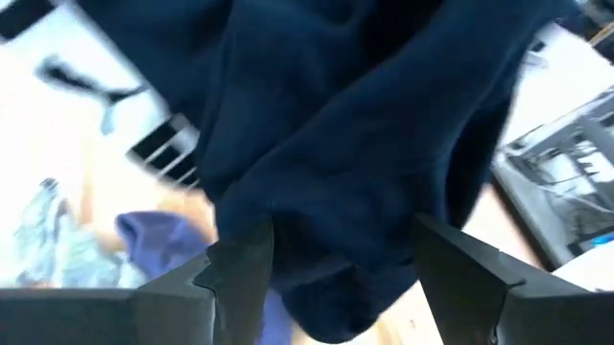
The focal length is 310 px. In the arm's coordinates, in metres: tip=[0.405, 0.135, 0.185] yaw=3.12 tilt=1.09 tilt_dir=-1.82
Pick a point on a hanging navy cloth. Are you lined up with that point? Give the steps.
Hanging navy cloth: at (346, 192)
Spot straight below the gripper: (342, 226)
Offset right in the picture: about -0.006 m
Offset up in the picture: about 0.002 m
Picture right, in the arm's axes = (cos(yaw), sin(yaw)) = (cos(3.12), sin(3.12)) = (-1.000, 0.022)
Picture up, in the arm's axes = (-sin(yaw), cos(yaw)) = (-0.022, -1.000)
Move = offset right * picture right + offset up * picture up = -0.006 * (-1.000, 0.022) + 0.002 * (-0.022, -1.000) = (0.006, -0.002) m
Goal = tip + move = (0.405, 0.135) + (0.006, -0.002) = (0.411, 0.133) m
Length of the move = sqrt(0.006^2 + (-0.002)^2) = 0.006 m
Lined up (within 0.02 m)? 0.006 < 0.02, so yes
